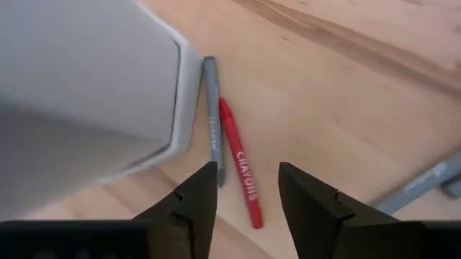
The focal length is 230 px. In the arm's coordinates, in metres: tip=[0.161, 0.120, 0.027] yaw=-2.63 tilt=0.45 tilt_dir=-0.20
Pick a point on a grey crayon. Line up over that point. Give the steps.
Grey crayon: pixel (445, 170)
Spot straight below the gripper: (267, 155)
Offset right in the image ≈ 0.089 m
Offset up in the image ≈ -0.001 m
Image right, in the arm's axes = (cos(yaw), sin(yaw)) = (cos(-2.63), sin(-2.63)) = (-0.872, -0.490)
Image up, in the arm's axes = (-sin(yaw), cos(yaw)) = (0.490, -0.872)
Move = offset right × image right + offset up × image up = 0.089 × (-0.872, -0.490) + (-0.001) × (0.490, -0.872) = (-0.078, -0.043) m
Goal = tip + move = (0.161, 0.120) + (-0.078, -0.043) = (0.083, 0.077) m
Length of the move = √((-0.078)² + (-0.043)²) = 0.089 m
Lined up before moving (within 0.02 m)? 0.089 ≥ 0.02, so no
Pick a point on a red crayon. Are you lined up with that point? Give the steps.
Red crayon: pixel (227, 122)
Spot straight below the gripper: (267, 155)
Offset right in the image ≈ -0.026 m
Offset up in the image ≈ 0.021 m
Image right, in the arm's axes = (cos(yaw), sin(yaw)) = (cos(-2.63), sin(-2.63)) = (-0.872, -0.490)
Image up, in the arm's axes = (-sin(yaw), cos(yaw)) = (0.490, -0.872)
Move = offset right × image right + offset up × image up = -0.026 × (-0.872, -0.490) + 0.021 × (0.490, -0.872) = (0.033, -0.006) m
Goal = tip + move = (0.161, 0.120) + (0.033, -0.006) = (0.194, 0.114) m
Length of the move = √(0.033² + (-0.006)²) = 0.034 m
Lined up (within 0.02 m)? 0.034 ≥ 0.02, so no
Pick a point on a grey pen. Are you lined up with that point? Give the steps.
Grey pen: pixel (210, 67)
Spot straight below the gripper: (267, 155)
Offset right in the image ≈ -0.039 m
Offset up in the image ≈ 0.057 m
Image right, in the arm's axes = (cos(yaw), sin(yaw)) = (cos(-2.63), sin(-2.63)) = (-0.872, -0.490)
Image up, in the arm's axes = (-sin(yaw), cos(yaw)) = (0.490, -0.872)
Move = offset right × image right + offset up × image up = -0.039 × (-0.872, -0.490) + 0.057 × (0.490, -0.872) = (0.062, -0.031) m
Goal = tip + move = (0.161, 0.120) + (0.062, -0.031) = (0.223, 0.089) m
Length of the move = √(0.062² + (-0.031)²) = 0.069 m
Lined up (within 0.02 m)? 0.069 ≥ 0.02, so no
